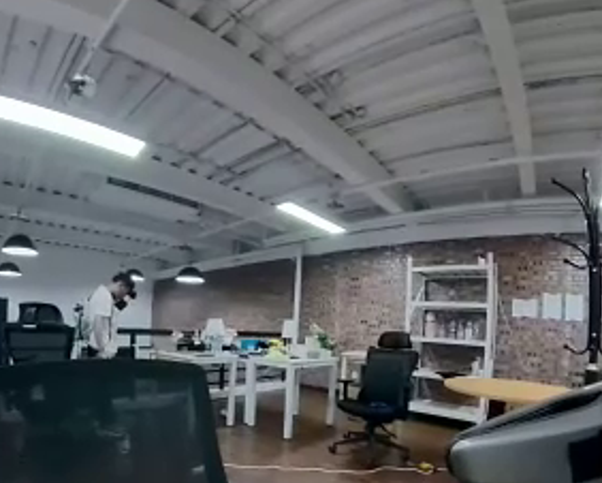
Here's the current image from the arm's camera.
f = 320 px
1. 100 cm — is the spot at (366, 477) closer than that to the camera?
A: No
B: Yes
A
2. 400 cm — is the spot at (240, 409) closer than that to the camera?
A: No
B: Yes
B
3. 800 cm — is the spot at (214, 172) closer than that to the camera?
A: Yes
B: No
A
